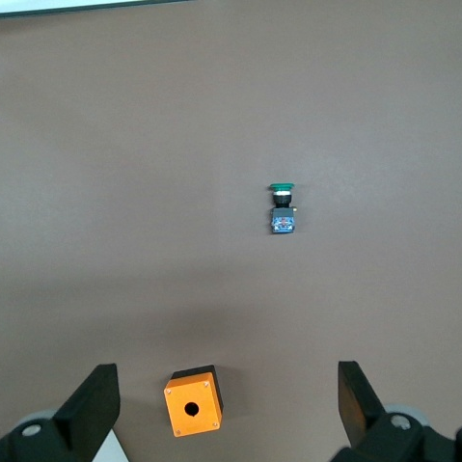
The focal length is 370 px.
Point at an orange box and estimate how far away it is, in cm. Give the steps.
Pixel: (194, 400)
Opposite edges: (187, 369), (200, 432)
Apparent span = √((200 − 187)² + (432 − 369)²) = 64 px
Physical span ≈ 9.7 cm
Distance = focal length × physical span / apparent span = 370 × 9.7 / 64 = 56.1 cm
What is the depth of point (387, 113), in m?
0.600
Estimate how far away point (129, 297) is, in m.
0.625
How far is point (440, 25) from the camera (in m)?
0.590
